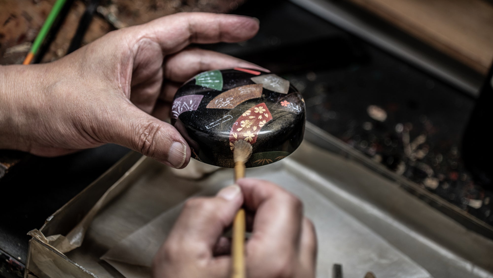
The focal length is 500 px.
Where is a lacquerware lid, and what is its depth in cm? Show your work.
Pixel: (239, 116)
Opposite edges: (171, 112), (304, 120)
Span in the image = sqrt((304 - 171)^2 + (120 - 112)^2) = 133 px
Physical span ≈ 7.4 cm
Distance from the camera = focal length * physical span / span in the image = 500 * 7.4 / 133 = 27.8 cm
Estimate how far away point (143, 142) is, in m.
0.271
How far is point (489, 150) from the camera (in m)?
0.372
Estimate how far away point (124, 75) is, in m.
0.302
